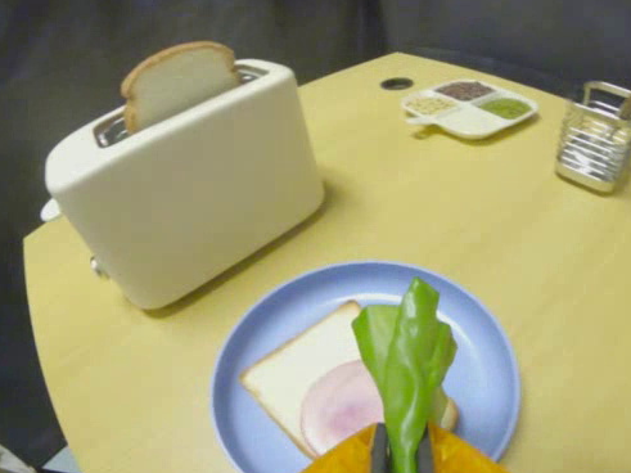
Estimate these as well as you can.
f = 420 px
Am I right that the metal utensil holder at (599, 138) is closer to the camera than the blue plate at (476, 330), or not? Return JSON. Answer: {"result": false}
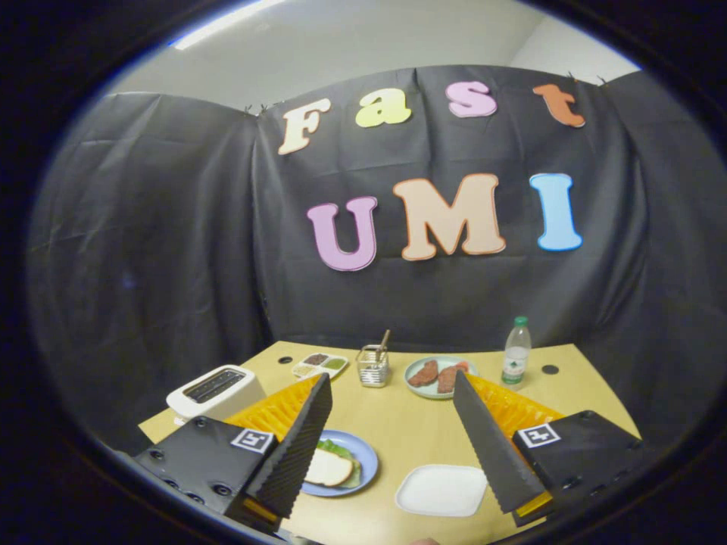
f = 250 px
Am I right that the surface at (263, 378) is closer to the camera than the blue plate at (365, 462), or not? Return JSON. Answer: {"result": false}
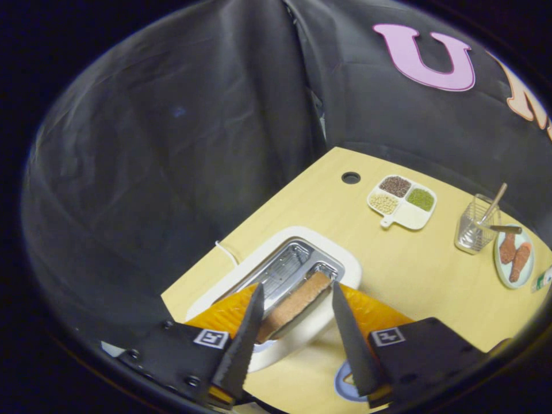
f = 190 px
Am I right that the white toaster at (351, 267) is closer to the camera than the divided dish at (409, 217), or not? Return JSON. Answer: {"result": true}
